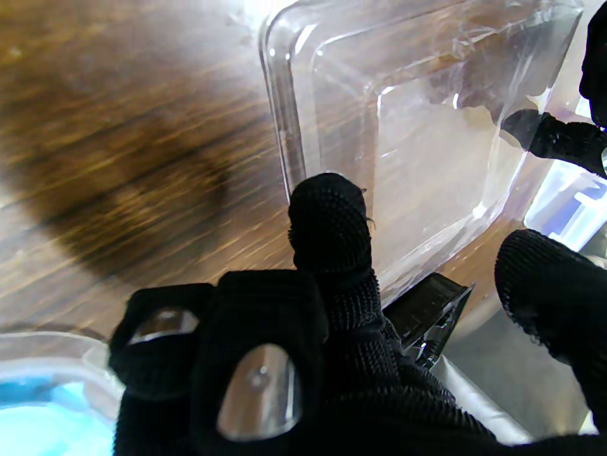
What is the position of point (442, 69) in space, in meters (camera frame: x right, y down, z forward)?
(0.057, -0.065, 0.137)

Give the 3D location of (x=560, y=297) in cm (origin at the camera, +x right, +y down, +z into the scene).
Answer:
(5.0, 1.3, 6.3)

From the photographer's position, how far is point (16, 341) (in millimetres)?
94

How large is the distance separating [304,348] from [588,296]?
0.174ft

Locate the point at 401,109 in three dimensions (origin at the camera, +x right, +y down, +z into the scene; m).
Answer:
(0.039, -0.047, 0.133)

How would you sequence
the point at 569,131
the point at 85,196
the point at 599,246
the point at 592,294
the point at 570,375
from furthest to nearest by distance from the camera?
the point at 599,246 > the point at 570,375 > the point at 569,131 > the point at 85,196 > the point at 592,294

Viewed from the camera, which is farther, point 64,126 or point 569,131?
point 569,131

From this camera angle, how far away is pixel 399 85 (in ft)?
0.41

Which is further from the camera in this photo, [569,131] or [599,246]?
[599,246]

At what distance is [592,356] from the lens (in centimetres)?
5.8

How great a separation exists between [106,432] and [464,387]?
1.768ft

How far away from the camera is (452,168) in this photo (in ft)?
0.58

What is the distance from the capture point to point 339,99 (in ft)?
0.38

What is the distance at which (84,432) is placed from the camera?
123mm

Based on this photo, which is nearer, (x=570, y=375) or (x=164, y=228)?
(x=164, y=228)

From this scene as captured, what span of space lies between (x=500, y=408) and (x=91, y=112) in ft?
2.03

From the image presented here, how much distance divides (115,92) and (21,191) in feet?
0.09

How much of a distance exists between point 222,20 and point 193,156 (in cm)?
3.4

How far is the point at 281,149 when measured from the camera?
0.11 metres

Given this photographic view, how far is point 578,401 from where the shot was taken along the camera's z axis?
1.614 feet

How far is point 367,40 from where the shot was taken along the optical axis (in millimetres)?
107

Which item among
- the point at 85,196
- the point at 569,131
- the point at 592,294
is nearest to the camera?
the point at 592,294
